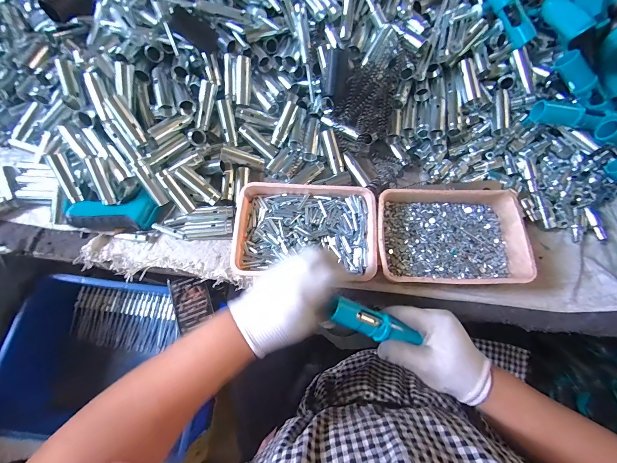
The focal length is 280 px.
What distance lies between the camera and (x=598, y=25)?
40.9 centimetres

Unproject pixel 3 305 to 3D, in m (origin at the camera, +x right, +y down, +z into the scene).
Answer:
(-0.602, 0.145, 0.545)

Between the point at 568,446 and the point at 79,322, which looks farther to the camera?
the point at 79,322

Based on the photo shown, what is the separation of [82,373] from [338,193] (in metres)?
0.729

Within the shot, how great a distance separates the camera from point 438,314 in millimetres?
312

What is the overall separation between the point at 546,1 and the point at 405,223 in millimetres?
420

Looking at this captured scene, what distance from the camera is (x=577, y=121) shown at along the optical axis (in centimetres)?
42.3

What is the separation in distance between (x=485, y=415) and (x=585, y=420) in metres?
0.096

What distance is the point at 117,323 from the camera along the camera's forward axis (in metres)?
0.676

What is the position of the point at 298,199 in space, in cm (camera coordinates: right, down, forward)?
(-1.6, -4.8, 42.5)

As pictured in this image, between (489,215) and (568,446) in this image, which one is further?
(489,215)

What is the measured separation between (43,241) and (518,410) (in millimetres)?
662

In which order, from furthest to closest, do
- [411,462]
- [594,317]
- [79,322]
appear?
1. [79,322]
2. [594,317]
3. [411,462]

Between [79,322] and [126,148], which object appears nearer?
[126,148]

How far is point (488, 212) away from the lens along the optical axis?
43.3 centimetres

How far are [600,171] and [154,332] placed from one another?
94.1cm

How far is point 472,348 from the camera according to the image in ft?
0.996

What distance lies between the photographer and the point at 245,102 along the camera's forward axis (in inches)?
17.28

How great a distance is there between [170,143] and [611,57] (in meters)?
0.683

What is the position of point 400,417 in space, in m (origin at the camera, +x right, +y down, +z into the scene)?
(0.086, 0.174, 0.259)

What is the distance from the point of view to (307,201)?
423mm

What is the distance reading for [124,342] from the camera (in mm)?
672

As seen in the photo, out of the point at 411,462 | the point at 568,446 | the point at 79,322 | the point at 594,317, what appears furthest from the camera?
the point at 79,322
